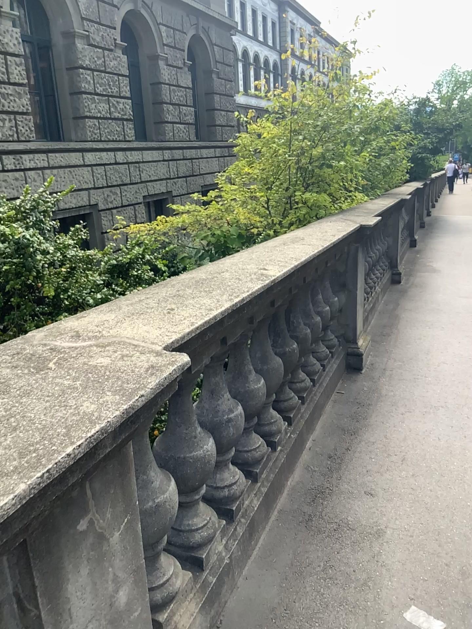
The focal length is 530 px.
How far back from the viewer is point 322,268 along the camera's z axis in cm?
313

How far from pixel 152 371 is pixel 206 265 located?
0.99m

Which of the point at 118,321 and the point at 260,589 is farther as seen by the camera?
the point at 260,589

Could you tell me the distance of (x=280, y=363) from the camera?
2.46 meters

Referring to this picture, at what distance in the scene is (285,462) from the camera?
2.36m

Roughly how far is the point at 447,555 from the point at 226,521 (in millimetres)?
854

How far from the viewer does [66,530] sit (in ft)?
2.84

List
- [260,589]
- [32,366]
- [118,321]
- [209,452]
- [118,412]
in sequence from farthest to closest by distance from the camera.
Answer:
[260,589], [209,452], [118,321], [32,366], [118,412]

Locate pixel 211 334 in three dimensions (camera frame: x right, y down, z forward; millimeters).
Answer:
(-68, 77, 1528)

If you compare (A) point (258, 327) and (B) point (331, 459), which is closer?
(A) point (258, 327)

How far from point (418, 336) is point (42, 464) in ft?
14.1

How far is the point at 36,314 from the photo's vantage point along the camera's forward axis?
2227 millimetres

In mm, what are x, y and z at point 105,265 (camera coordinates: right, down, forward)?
(-702, -229, 2854)

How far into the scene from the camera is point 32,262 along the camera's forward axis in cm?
219

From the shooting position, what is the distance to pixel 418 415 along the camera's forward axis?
3.06 meters

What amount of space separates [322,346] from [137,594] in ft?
7.53

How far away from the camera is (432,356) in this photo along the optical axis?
4082mm

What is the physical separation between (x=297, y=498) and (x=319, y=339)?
1.14 metres

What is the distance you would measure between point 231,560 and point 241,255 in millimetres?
1115

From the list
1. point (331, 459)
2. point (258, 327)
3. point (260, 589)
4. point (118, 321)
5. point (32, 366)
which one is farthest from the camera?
point (331, 459)

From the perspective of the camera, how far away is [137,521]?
1.10 meters

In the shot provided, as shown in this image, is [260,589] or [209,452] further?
[260,589]

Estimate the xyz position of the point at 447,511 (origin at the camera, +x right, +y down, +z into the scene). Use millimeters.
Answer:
(892, 854, 2205)
